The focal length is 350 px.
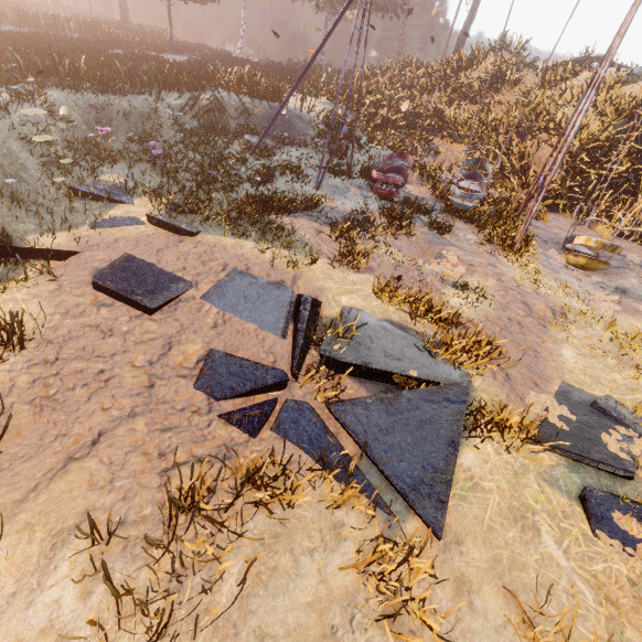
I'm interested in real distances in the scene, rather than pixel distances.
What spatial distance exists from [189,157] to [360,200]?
5.95m

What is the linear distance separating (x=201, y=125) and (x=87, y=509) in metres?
15.7

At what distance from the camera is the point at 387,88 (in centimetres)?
2262

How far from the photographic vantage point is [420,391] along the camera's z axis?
15.1 ft

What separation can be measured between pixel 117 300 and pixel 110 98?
1071 centimetres

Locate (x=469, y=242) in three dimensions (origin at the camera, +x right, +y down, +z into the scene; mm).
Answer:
(4327, -2325, 10279)

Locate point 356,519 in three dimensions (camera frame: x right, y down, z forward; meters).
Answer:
(0.37, 2.04, 3.74)

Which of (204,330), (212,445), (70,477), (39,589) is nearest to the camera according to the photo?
(39,589)

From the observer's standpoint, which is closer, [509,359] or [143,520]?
[143,520]

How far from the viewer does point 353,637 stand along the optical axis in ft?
9.52

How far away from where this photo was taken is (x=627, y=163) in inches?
516

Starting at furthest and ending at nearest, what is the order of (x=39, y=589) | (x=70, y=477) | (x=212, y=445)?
(x=212, y=445) > (x=70, y=477) > (x=39, y=589)

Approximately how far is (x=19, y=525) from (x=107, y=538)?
76 centimetres

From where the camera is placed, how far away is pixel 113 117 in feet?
38.6

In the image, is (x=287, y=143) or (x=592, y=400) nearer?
(x=592, y=400)

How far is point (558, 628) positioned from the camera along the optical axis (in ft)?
10.1

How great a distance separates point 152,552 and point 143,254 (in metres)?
5.44

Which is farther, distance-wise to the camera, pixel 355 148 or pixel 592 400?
pixel 355 148

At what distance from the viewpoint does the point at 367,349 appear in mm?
5342

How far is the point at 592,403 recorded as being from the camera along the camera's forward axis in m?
5.43

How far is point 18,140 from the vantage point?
27.6 ft

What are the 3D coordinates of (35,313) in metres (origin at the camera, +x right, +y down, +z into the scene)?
(-4.21, -0.12, 5.17)

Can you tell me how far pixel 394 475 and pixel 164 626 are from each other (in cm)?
236
